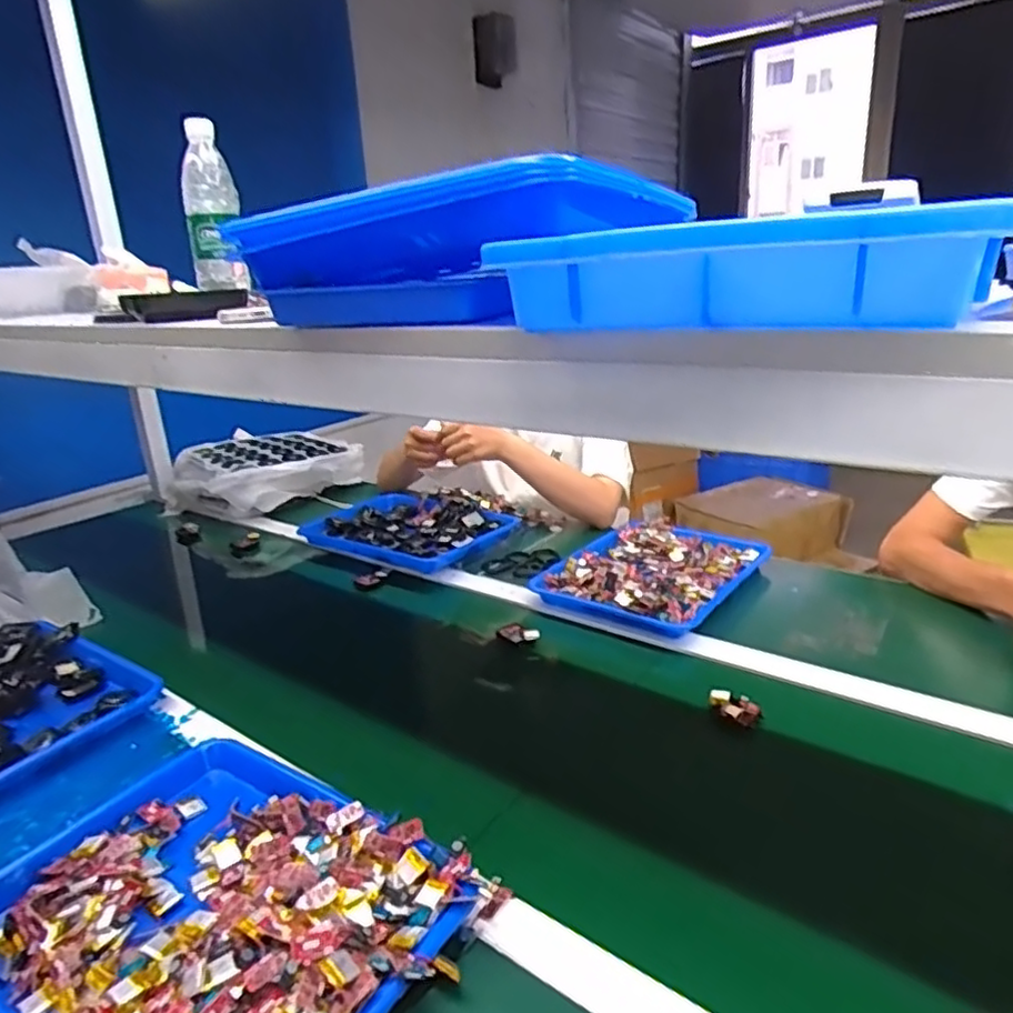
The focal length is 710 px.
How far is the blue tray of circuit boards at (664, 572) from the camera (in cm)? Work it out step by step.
Edges: (529, 587), (769, 550)
Actual size ≈ 35.7 cm
Size in the image = √((769 − 529)² + (587 − 550)²) = 243 px
Distance = focal length × actual size / size in the image = 710 × 35.7 / 243 = 104.3 cm
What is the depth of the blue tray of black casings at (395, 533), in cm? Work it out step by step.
Edges: (298, 528), (505, 537)
Actual size ≈ 36.9 cm
Size in the image = √((505 − 298)² + (537 − 528)²) = 207 px
Distance = focal length × actual size / size in the image = 710 × 36.9 / 207 = 126.6 cm
